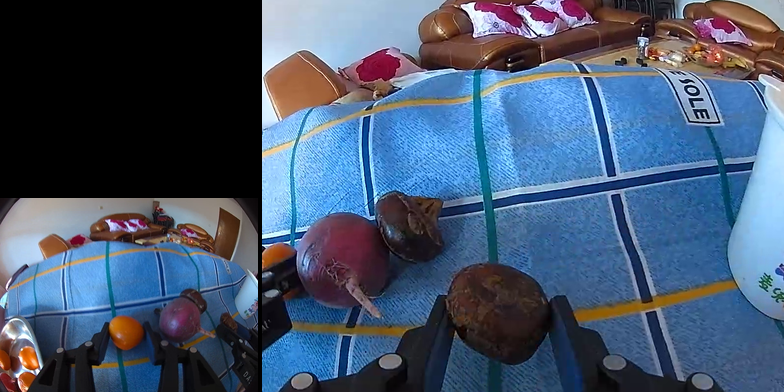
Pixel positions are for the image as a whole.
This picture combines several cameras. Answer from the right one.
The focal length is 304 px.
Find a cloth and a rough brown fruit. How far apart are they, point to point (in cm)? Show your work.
Cloth: pixel (595, 182), depth: about 17.7 cm
Rough brown fruit: pixel (498, 310), depth: about 10.2 cm
Gap in the image plane: about 8.1 cm
Depth gap = 17.7 - 10.2 = 7.5 cm
Total distance = sqrt(gap in the image plane^2 + depth gap^2) = sqrt(8.1^2 + 7.5^2) = 11.0 cm
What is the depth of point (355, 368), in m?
0.128
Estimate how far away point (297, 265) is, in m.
0.139
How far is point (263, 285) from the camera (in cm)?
11.1
